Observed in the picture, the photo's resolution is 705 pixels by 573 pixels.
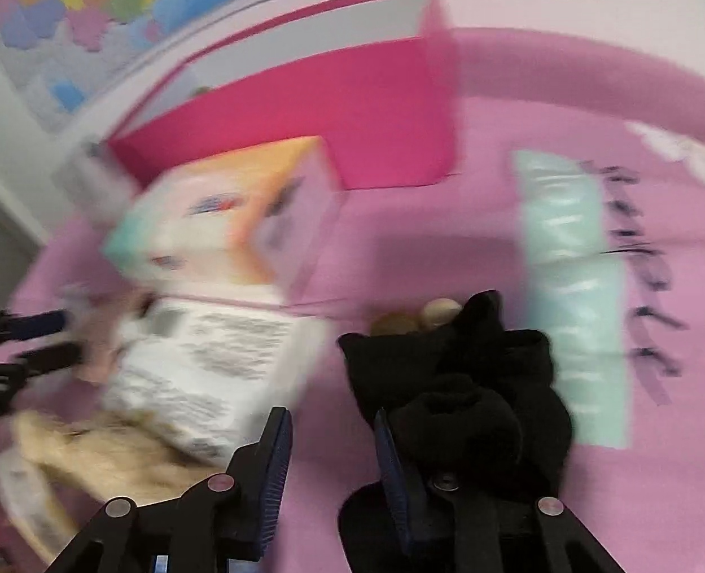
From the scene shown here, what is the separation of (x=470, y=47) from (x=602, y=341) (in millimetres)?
277

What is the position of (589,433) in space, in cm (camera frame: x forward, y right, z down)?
(10.2, 9.1, 5.2)

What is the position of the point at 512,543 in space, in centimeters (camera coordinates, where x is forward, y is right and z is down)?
(5.7, 3.8, 5.6)

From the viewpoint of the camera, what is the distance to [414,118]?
16.7 cm

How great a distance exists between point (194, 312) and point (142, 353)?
0.133 ft

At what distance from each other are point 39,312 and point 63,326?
0.465 ft

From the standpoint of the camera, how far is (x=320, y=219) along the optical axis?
199 mm

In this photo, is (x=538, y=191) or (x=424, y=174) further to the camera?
(x=424, y=174)

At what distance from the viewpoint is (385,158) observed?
194 millimetres

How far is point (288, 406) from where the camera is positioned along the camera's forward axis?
0.472ft

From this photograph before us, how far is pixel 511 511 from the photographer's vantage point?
6.4cm

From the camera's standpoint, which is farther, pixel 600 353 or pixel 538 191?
pixel 538 191

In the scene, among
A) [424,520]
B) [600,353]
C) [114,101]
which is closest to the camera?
[424,520]

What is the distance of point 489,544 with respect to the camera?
0.052 m

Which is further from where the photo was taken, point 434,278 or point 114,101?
point 114,101

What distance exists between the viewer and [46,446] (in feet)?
0.331

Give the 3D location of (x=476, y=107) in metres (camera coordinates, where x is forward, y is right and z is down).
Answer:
(0.246, 0.101, -0.148)

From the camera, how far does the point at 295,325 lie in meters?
0.162

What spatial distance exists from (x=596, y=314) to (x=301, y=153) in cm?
16.3

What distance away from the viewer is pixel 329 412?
0.451ft

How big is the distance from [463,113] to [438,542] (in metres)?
0.277

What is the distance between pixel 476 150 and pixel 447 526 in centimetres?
22.2

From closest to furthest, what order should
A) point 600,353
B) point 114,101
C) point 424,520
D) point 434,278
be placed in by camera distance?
point 424,520 → point 600,353 → point 434,278 → point 114,101
